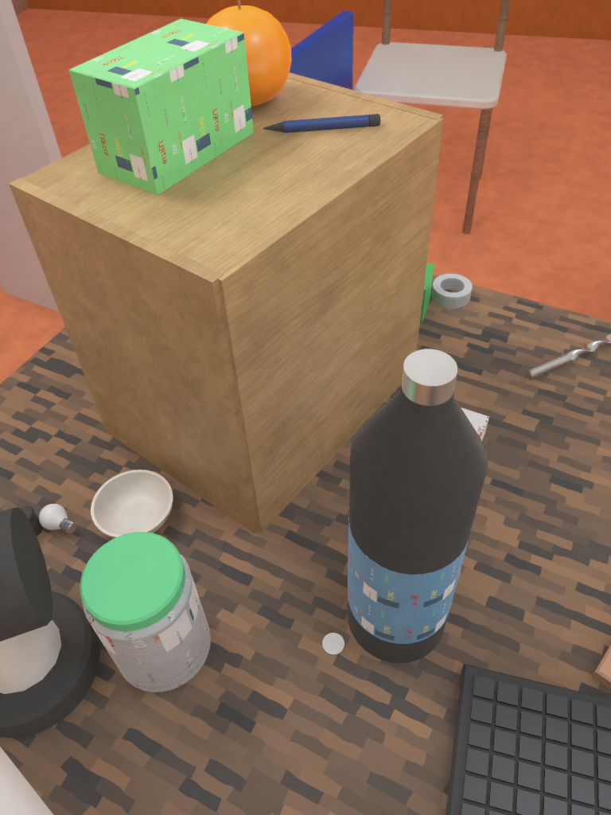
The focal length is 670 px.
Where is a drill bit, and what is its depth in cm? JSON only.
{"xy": [566, 359], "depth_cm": 80.2}
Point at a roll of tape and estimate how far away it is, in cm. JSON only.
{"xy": [449, 297], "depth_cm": 87.8}
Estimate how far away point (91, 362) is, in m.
0.664
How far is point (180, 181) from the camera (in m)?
0.530
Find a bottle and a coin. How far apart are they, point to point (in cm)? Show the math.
Bottle: at (411, 511), depth ~ 40.5 cm
Coin: at (333, 644), depth ~ 58.5 cm
Offset across the image ~ 15.0 cm
Depth offset = 58.5 - 40.5 = 18.0 cm
Distance = sqrt(offset across the image**2 + depth offset**2) = sqrt(15.0**2 + 18.0**2) = 23.4 cm
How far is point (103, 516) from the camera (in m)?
0.674
